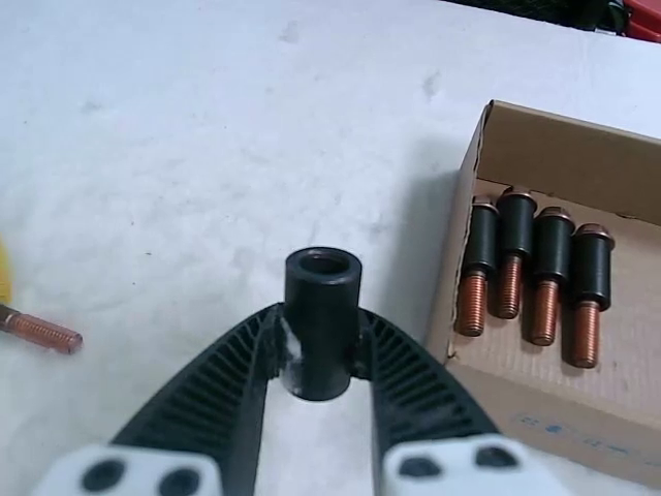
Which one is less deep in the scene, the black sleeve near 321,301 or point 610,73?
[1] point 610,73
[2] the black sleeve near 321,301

2

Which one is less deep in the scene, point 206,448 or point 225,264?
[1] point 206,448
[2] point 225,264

1

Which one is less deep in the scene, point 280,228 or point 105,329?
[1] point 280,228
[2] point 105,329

2

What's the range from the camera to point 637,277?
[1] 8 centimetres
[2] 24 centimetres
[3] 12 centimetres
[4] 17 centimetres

2

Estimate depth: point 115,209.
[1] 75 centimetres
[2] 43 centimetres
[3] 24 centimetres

3

